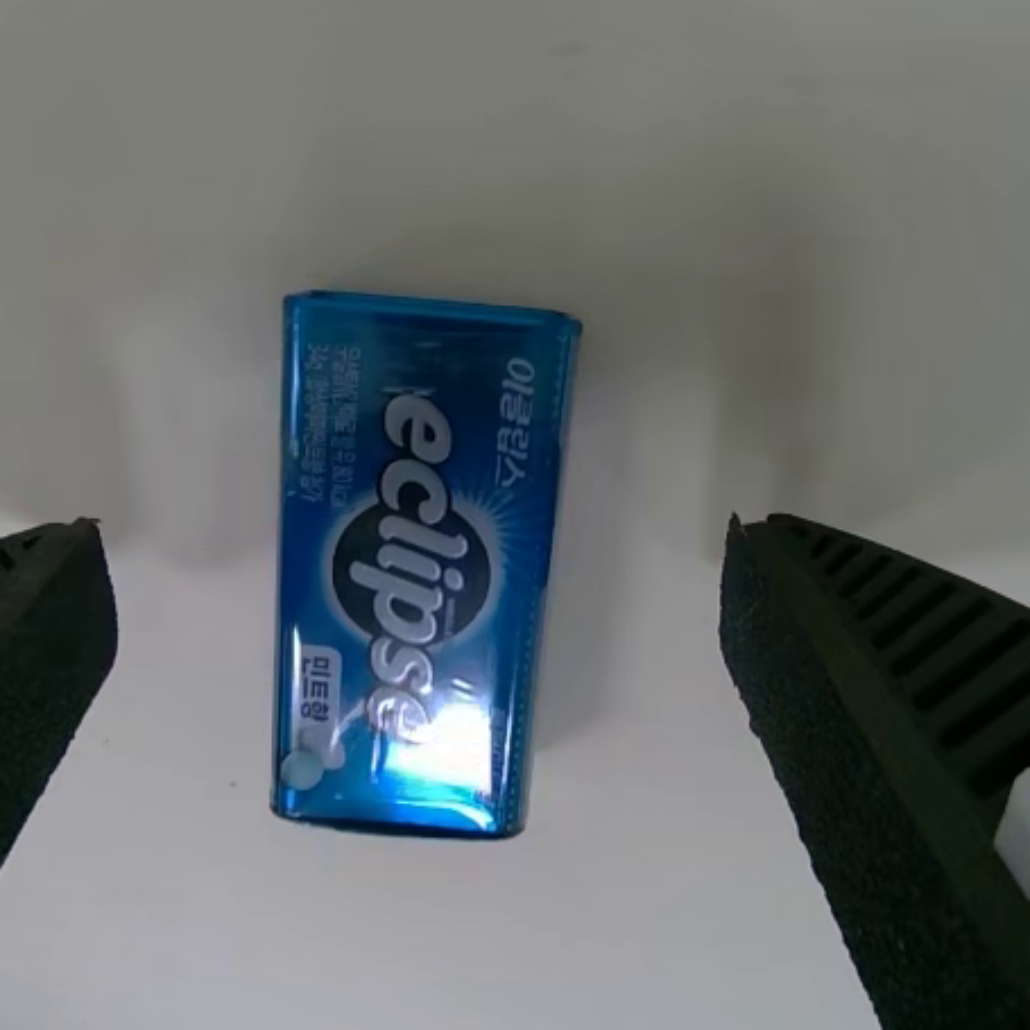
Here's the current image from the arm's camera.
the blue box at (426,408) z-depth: 115 mm
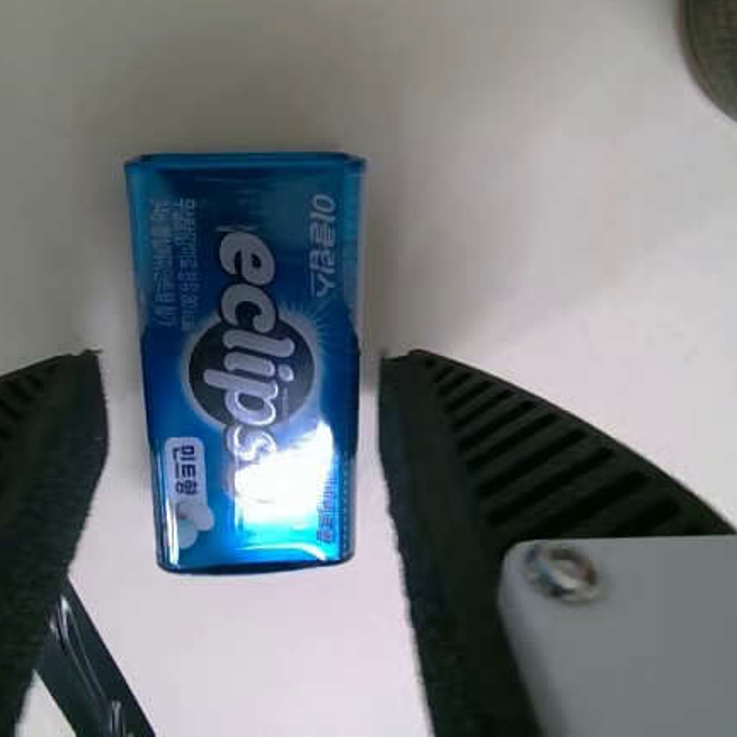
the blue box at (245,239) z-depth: 108 mm
